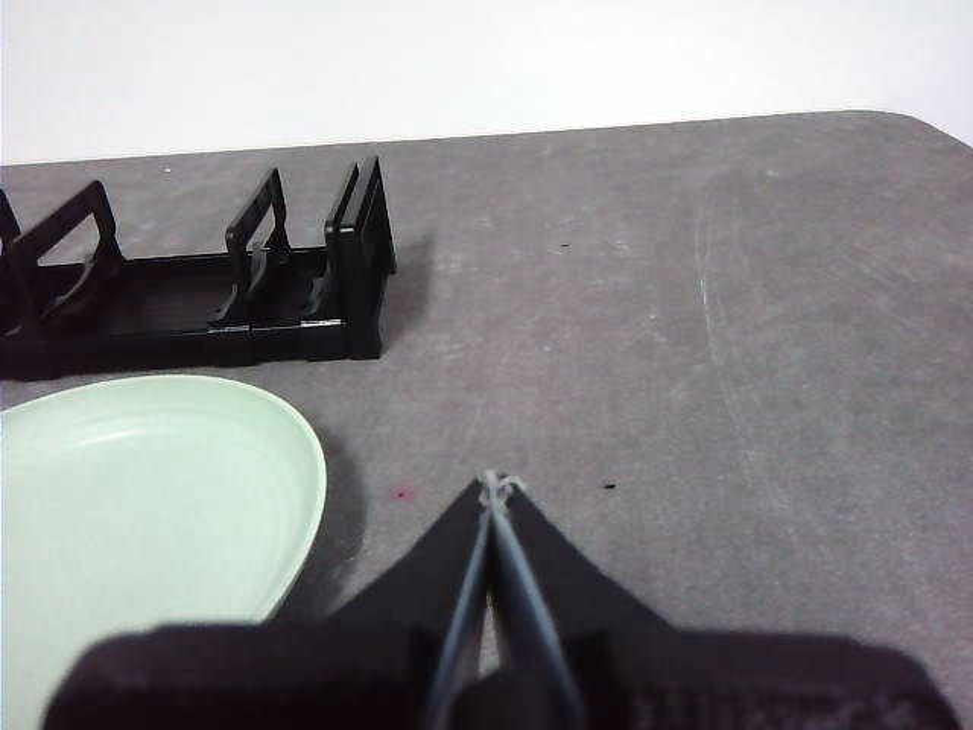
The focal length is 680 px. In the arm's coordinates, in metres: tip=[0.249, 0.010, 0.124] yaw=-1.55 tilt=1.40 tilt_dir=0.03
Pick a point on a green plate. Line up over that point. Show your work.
Green plate: pixel (143, 519)
Where the gripper would land: below the picture
Error right in the picture ≈ -0.154 m
Error up in the picture ≈ 0.113 m
Picture right, in the arm's axes = (cos(yaw), sin(yaw)) = (cos(-1.55), sin(-1.55)) = (0.021, -1.000)
Picture up, in the arm's axes = (-sin(yaw), cos(yaw)) = (1.000, 0.021)
Move = error right · picture right + error up · picture up = -0.154 · (0.021, -1.000) + 0.113 · (1.000, 0.021) = (0.110, 0.156) m
Target = tip + move = (0.249, 0.010) + (0.110, 0.156) = (0.359, 0.166) m
Distance to move = √(0.110² + 0.156²) = 0.191 m
Lined up before the move (within 0.02 m)? 0.191 ≥ 0.02, so no
